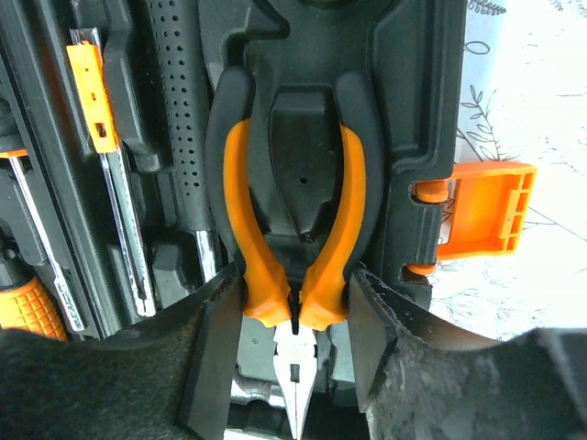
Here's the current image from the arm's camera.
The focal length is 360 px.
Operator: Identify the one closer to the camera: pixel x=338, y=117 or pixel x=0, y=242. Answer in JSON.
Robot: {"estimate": "pixel x=338, y=117"}
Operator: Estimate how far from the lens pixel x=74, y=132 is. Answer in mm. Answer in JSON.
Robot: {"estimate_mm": 141}
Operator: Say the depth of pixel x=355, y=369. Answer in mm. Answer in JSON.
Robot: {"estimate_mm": 124}
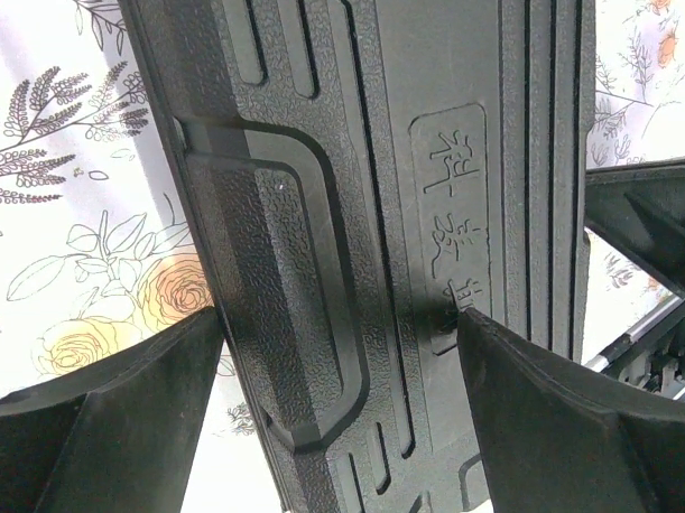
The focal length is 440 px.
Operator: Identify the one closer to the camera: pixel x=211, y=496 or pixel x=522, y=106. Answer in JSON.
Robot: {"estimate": "pixel x=522, y=106"}
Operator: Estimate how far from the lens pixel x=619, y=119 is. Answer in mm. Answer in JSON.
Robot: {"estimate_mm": 267}
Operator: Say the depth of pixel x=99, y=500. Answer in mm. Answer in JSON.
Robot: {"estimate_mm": 77}
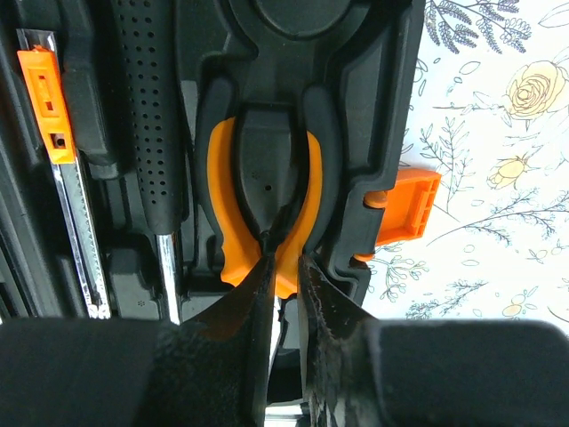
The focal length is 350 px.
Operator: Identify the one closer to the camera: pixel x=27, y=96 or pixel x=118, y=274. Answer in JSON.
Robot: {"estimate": "pixel x=27, y=96"}
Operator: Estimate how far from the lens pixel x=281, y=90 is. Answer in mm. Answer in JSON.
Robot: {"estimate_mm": 141}
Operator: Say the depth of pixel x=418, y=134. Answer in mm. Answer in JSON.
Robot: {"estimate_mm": 164}
